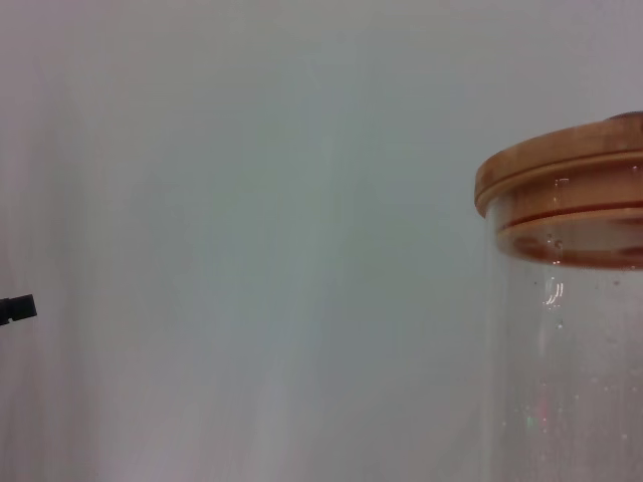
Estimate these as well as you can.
Operator: Is the distance from the camera to the point at (301, 301) smaller than the distance from the camera to the point at (498, 211)? Reply YES or NO.
Robot: NO
Operator: Is the distance from the camera to the point at (538, 167) smaller than the distance from the camera to the point at (171, 201)? Reply YES or NO.
Robot: YES
Operator: depth of the point at (450, 104)
[centimeters]
Robot: roughly 44.7 centimetres
Operator: Looking at this photo, what's the depth of the point at (316, 420)? [centimeters]
Robot: roughly 41.0 centimetres
Operator: Please verify whether the lens is less than 60 centimetres from the point at (2, 373). Reply YES or NO.
Robot: YES
Operator: What is the distance between the point at (171, 201) and the point at (538, 167), measured point to point? [centimeters]
Robot: roughly 26.6 centimetres
